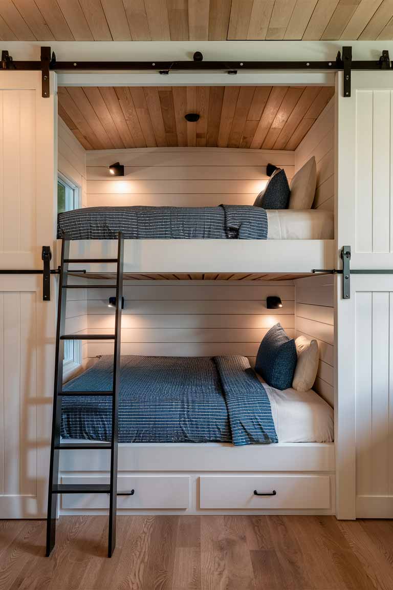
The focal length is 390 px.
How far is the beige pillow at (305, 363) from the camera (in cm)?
274.4
